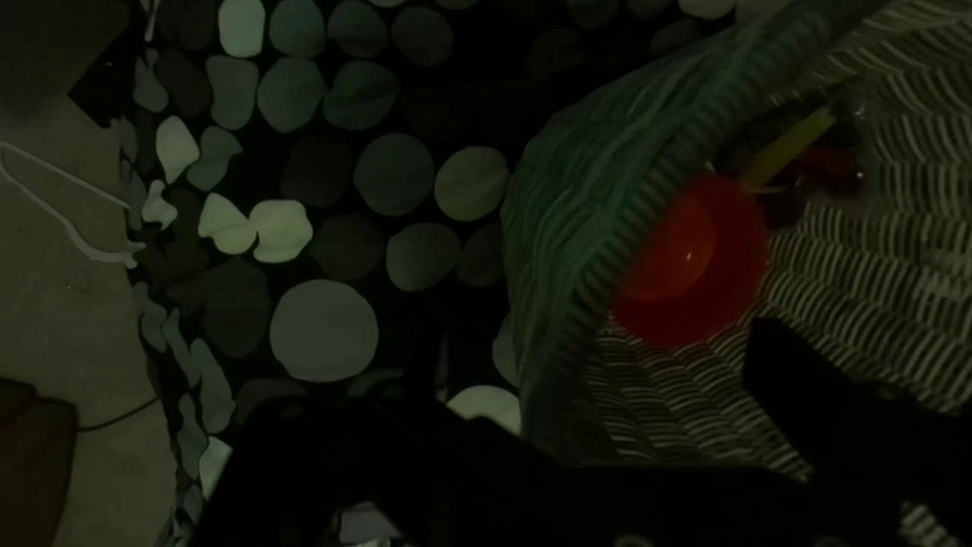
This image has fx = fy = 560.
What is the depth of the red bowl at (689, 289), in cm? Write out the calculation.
Actual span ≈ 12.2 cm
Edges: (655, 343), (748, 194)
Span in pixels = √((748 − 655)² + (343 − 194)²) = 176 px
Distance = focal length × actual span ÷ span in pixels = 560 × 12.2 ÷ 176 = 38.8 cm
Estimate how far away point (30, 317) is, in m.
1.189
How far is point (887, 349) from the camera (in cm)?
31.9
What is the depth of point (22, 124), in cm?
105.9
